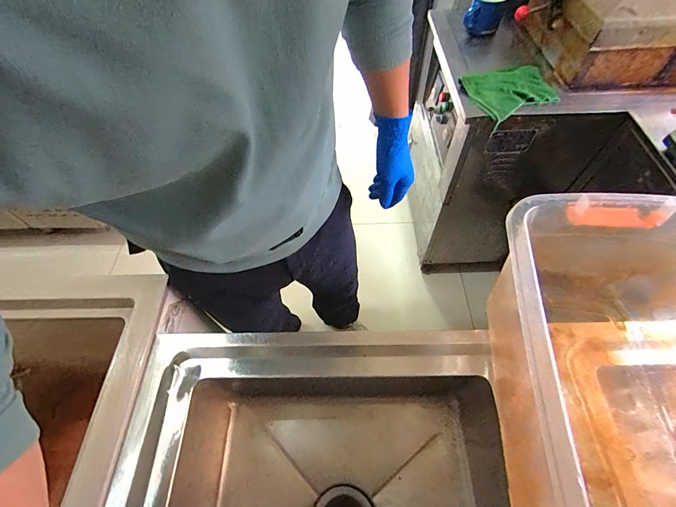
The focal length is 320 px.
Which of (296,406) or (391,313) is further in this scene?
(391,313)

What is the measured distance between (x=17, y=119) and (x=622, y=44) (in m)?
1.042

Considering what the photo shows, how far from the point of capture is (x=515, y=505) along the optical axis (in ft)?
1.210

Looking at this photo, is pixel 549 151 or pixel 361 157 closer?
pixel 549 151

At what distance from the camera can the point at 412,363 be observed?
0.494 metres

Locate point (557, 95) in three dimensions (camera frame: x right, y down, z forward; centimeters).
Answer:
(57.1, -41.2, 83.3)

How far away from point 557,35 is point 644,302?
775 mm

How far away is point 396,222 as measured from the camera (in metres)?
1.701

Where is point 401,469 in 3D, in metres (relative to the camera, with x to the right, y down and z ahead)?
(0.117, 0.396, 0.587)

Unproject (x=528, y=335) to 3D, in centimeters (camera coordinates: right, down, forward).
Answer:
(18.1, 7.8, 30.4)

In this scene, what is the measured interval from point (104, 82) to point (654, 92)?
1.136 metres

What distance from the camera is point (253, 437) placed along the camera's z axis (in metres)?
0.617

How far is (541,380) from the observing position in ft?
0.913

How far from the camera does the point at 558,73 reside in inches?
34.62

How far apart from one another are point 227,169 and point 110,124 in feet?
0.344

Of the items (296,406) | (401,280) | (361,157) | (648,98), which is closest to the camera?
(296,406)

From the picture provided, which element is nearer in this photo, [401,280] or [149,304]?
[149,304]

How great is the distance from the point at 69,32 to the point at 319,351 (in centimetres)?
46.1

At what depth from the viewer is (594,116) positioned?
934 millimetres

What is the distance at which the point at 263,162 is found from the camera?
299 mm

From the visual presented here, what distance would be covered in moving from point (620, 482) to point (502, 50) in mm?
1220

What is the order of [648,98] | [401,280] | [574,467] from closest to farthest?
[574,467], [648,98], [401,280]

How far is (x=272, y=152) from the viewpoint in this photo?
0.298m
